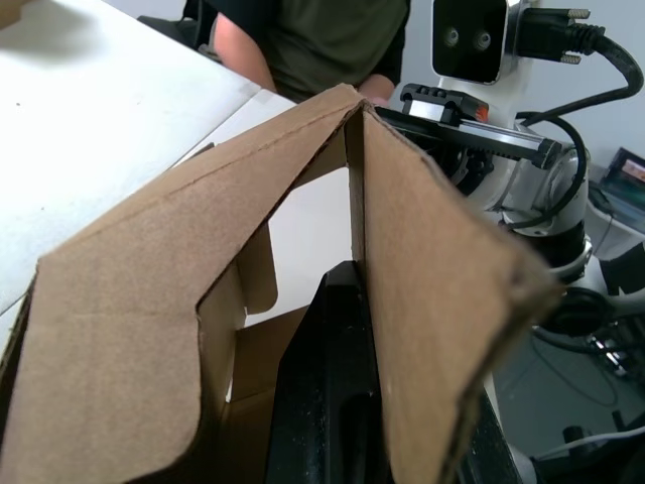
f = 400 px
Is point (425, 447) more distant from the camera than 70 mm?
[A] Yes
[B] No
B
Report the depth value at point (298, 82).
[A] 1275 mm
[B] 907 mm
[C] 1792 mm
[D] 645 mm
B
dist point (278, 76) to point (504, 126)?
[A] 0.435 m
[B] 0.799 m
B
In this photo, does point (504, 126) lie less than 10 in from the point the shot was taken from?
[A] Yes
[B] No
A
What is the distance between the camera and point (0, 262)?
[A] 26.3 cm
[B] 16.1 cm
A
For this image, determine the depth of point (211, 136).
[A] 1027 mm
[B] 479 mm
B
